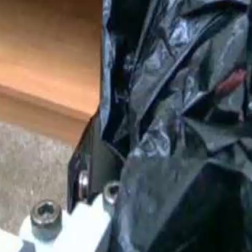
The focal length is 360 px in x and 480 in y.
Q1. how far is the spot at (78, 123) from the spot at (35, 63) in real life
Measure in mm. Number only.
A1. 101

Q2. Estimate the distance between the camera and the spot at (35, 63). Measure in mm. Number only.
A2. 553

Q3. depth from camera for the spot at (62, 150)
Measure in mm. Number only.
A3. 551

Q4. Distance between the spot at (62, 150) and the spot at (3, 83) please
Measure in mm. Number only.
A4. 118

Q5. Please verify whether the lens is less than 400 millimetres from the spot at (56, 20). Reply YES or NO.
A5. NO

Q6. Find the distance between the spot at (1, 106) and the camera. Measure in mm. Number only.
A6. 546

